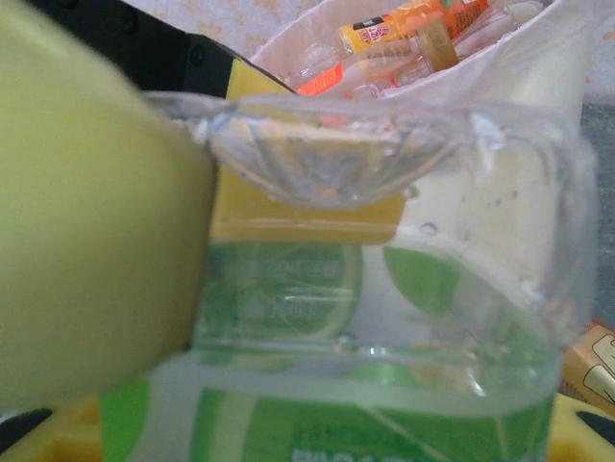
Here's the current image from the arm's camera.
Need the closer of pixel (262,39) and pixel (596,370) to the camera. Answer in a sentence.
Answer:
Looking at pixel (262,39) and pixel (596,370), what sits nearer the lens is pixel (596,370).
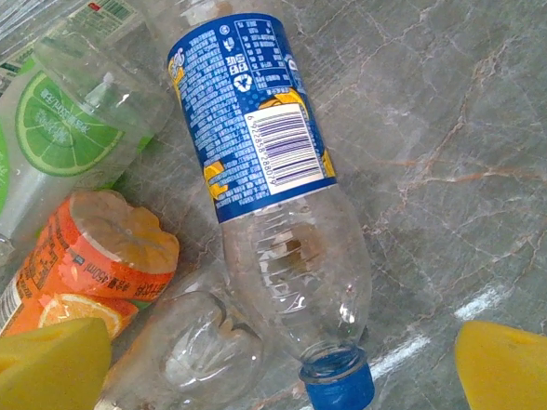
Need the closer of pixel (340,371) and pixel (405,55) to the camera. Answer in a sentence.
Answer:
Looking at pixel (340,371) and pixel (405,55), what sits nearer the lens is pixel (340,371).
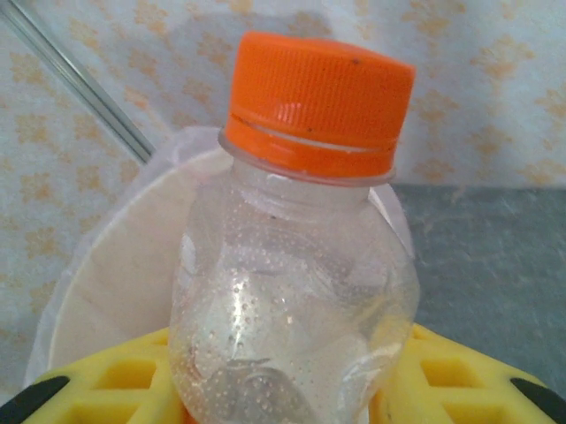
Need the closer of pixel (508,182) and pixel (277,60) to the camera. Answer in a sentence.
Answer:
Looking at pixel (508,182) and pixel (277,60), what sits nearer the lens is pixel (277,60).
